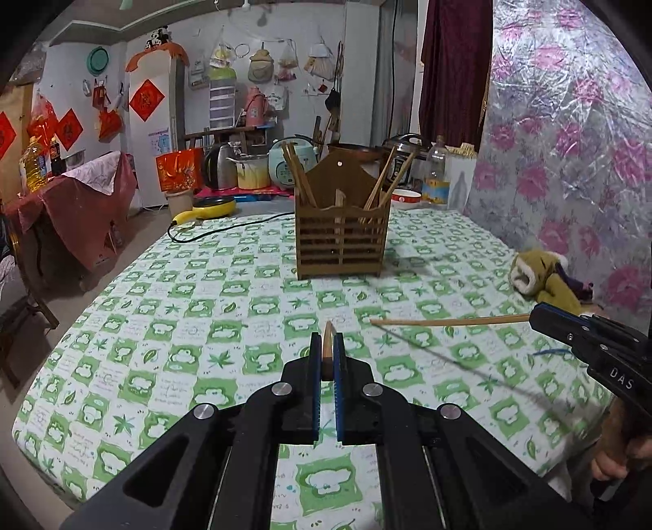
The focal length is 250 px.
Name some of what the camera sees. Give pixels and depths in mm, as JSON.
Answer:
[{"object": "brown utensil holder", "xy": [341, 236], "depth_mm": 379}]

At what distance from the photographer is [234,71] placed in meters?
1.528

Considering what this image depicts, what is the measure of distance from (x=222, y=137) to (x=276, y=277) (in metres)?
2.079

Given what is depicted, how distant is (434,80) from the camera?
0.861 metres

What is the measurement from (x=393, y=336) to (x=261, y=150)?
220.7cm

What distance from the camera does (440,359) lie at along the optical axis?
25.7 cm

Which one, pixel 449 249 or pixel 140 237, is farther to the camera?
pixel 140 237

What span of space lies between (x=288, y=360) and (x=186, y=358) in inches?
4.57

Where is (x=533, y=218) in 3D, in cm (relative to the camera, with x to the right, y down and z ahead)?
(60.4, -17.4, 53.4)

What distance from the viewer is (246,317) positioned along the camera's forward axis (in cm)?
30.8

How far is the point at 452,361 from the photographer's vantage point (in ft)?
0.827

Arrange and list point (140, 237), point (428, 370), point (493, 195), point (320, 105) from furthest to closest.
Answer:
point (320, 105)
point (140, 237)
point (493, 195)
point (428, 370)

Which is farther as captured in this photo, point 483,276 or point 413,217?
point 413,217

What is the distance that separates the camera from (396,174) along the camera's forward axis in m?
0.993

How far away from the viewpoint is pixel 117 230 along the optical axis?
1.441 meters

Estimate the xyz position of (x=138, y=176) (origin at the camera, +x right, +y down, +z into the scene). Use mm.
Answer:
(-1967, -1059, 1905)

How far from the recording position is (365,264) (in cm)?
40.9

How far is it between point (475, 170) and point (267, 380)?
932mm
